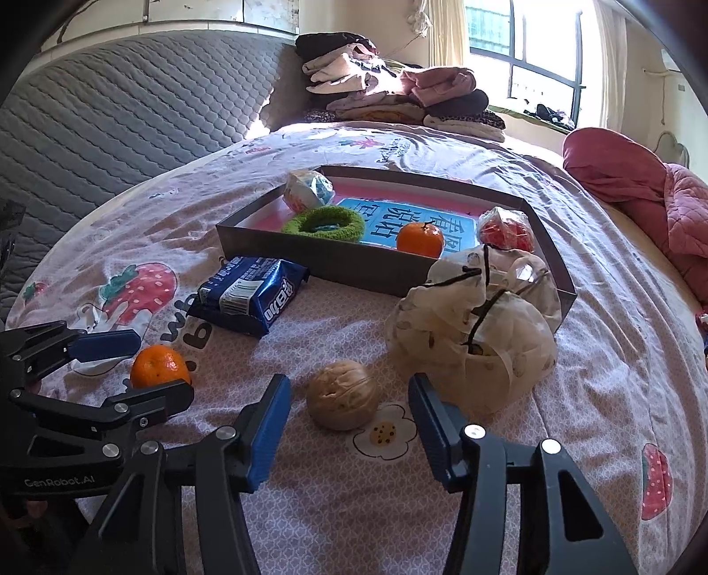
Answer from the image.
[INFO] point (x=372, y=143) depth value: 22.9 inches.
[INFO] shallower of point (x=515, y=178) and point (x=151, y=256): Point (x=151, y=256).
[INFO] Euclidean point (x=150, y=378)–point (x=398, y=284): 6.7 inches.
[INFO] point (x=515, y=178) distance from point (x=151, y=256): 25.5 inches.
[INFO] point (x=358, y=147) depth estimate: 21.7 inches.
[INFO] point (x=398, y=284) z-depth: 7.4 inches.
